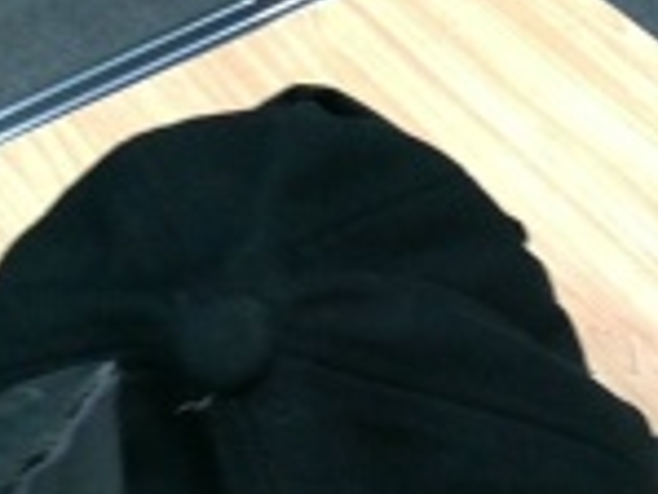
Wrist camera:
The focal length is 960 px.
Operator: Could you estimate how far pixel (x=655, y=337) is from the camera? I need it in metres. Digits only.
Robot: 0.466
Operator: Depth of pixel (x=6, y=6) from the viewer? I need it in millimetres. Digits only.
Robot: 1578
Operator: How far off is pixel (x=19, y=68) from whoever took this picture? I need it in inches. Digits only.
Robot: 58.8
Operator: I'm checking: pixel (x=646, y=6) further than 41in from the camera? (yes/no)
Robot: Yes.
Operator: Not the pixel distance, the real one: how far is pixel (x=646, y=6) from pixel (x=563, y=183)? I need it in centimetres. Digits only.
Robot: 120.8
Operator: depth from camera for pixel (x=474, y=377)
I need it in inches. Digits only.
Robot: 6.8
